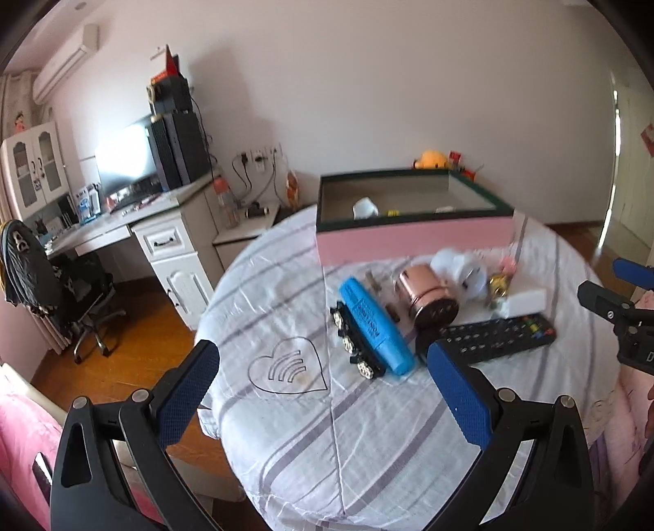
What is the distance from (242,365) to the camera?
0.20 m

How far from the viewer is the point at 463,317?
0.21m

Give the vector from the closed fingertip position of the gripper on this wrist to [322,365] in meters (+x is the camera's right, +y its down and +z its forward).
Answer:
(0.002, 0.044, 0.066)

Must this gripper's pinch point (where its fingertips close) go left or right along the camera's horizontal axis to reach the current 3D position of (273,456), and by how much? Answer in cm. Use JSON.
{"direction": "left", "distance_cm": 3.3}

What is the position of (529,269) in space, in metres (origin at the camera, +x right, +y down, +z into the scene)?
(0.268, 0.001, 0.241)

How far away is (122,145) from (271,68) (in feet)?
3.19

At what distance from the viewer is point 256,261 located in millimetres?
352

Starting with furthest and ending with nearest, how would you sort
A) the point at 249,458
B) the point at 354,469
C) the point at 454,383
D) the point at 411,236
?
the point at 411,236 → the point at 249,458 → the point at 354,469 → the point at 454,383

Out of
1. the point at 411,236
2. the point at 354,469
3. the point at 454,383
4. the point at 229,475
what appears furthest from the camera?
the point at 229,475

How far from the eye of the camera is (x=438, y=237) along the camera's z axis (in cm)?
29.5

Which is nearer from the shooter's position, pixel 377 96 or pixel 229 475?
pixel 229 475

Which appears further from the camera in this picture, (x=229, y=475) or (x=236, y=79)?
(x=236, y=79)

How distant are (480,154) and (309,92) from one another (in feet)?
3.68

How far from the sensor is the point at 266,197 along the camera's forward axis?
140.2 cm

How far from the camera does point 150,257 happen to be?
3.223 ft

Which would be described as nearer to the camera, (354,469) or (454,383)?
(454,383)

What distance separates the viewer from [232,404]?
17.5 centimetres

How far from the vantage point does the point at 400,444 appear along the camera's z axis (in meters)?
0.13

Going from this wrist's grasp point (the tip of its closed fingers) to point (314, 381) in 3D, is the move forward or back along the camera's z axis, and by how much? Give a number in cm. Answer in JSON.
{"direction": "forward", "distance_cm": 5.3}

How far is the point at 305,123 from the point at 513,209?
1.21 metres

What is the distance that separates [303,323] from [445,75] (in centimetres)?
158.2

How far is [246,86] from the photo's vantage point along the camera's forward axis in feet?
3.45

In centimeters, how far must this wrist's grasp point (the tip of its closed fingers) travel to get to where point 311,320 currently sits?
11.2

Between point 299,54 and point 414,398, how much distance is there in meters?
1.48

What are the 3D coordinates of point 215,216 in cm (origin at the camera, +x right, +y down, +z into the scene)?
(-53.6, -26.5, 118.0)

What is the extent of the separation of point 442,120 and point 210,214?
1.39m

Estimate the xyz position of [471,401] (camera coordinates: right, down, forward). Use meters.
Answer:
(0.050, 0.044, 0.064)
